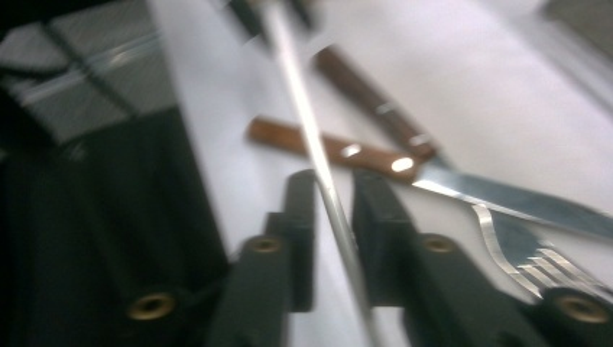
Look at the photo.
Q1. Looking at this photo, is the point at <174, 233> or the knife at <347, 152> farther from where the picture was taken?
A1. point at <174, 233>

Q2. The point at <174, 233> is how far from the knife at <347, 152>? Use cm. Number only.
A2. 15.1

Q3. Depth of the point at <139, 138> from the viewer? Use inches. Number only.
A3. 11.7

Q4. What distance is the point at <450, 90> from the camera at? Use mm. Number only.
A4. 191

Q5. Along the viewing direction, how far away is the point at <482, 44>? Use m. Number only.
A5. 0.204

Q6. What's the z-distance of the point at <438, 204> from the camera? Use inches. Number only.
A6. 6.3

